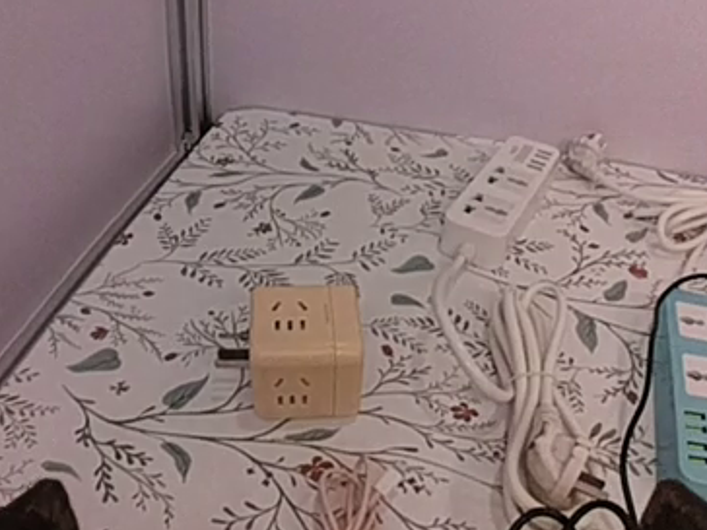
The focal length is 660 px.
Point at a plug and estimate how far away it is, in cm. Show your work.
Pixel: (305, 325)
Edges: (306, 286), (306, 418)
Span in pixels = 418 - 286 = 132 px
True span ≈ 7.2 cm
Distance from the camera = focal length · true span / span in pixels = 660 · 7.2 / 132 = 36.0 cm
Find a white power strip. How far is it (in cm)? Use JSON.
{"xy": [494, 206], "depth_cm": 48.8}
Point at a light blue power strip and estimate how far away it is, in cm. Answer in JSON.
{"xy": [706, 441], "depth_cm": 30.4}
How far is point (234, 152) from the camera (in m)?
0.59
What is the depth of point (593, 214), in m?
0.54
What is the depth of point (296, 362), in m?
0.32
